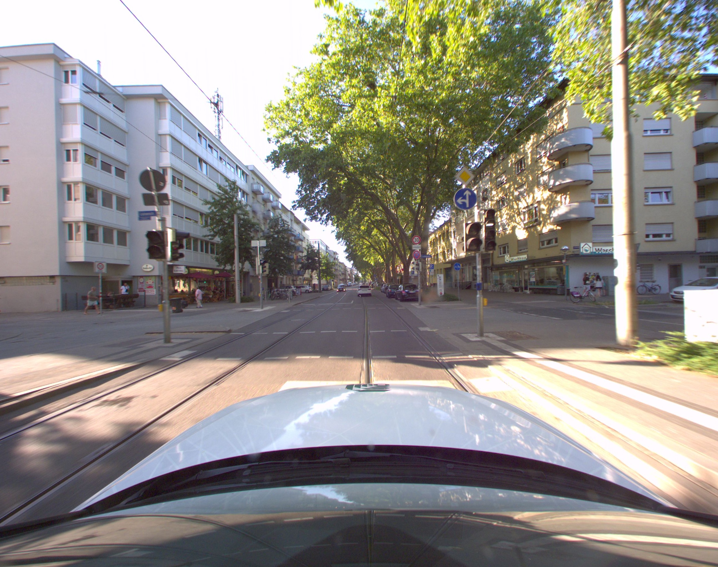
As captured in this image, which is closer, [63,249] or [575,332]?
[575,332]

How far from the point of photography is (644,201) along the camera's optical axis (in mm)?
20780

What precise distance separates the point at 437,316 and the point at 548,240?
792 inches

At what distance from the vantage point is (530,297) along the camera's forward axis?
20.9 meters

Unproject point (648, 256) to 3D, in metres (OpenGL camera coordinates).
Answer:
(22.09, 1.96, -20.83)

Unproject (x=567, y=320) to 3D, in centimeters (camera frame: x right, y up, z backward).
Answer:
(739, -137, -975)

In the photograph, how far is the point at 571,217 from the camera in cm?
2003

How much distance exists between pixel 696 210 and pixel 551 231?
9756 millimetres

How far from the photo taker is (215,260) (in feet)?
86.7

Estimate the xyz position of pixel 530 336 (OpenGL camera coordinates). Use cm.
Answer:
(435, -140, -703)

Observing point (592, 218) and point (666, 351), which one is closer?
point (666, 351)

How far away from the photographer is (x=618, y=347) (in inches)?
223

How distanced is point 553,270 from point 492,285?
698cm

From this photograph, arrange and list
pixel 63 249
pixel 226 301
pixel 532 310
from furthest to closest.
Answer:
pixel 226 301 > pixel 63 249 > pixel 532 310

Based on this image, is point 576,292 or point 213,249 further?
point 213,249

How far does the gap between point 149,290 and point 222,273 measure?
7400 mm

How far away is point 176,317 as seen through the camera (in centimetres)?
1408

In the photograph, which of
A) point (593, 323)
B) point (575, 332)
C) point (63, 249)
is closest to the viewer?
point (575, 332)

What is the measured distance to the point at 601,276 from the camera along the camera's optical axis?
1895 centimetres

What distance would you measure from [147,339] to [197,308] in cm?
1299

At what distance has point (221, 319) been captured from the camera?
13145mm

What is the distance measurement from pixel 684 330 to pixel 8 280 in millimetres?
32925

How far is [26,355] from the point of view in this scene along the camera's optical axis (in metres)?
6.28
